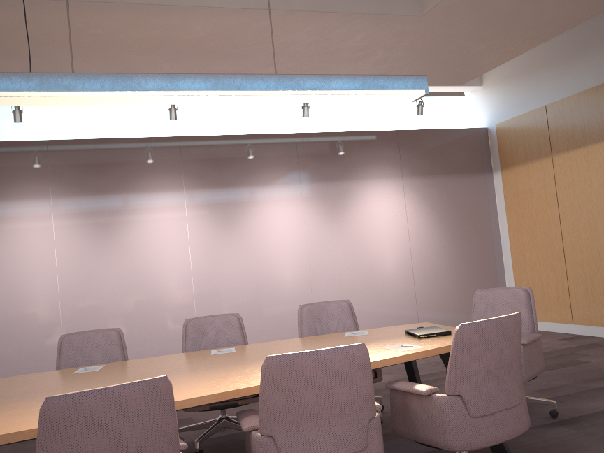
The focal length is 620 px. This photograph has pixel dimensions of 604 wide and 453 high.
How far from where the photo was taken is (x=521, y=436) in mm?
4179

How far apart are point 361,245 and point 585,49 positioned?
147 inches

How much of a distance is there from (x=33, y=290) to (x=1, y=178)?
4.38 ft

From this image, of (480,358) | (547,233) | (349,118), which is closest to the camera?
(480,358)

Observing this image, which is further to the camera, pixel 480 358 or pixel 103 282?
pixel 103 282

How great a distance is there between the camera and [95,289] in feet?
24.2

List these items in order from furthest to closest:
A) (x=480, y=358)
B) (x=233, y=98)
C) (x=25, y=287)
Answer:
(x=25, y=287), (x=233, y=98), (x=480, y=358)

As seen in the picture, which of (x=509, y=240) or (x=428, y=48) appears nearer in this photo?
(x=428, y=48)

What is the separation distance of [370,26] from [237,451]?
133 inches

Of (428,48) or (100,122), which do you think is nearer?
(428,48)

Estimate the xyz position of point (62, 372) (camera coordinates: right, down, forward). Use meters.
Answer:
(-1.60, 0.98, 4.16)

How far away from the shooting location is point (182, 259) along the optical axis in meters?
7.74

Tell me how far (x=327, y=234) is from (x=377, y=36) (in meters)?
3.74

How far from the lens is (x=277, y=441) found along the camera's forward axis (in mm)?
2688

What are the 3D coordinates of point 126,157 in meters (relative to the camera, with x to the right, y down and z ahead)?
(-2.15, -0.84, 7.62)

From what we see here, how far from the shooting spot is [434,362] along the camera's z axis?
7.13 metres

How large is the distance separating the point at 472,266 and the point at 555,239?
1.30m

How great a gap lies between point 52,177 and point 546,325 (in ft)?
22.1

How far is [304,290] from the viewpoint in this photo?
8.24 metres

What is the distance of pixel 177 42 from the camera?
4770 millimetres

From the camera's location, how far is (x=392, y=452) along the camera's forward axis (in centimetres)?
413

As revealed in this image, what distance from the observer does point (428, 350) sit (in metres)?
3.57

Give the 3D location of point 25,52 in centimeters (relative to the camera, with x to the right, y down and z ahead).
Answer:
(-208, -131, 468)
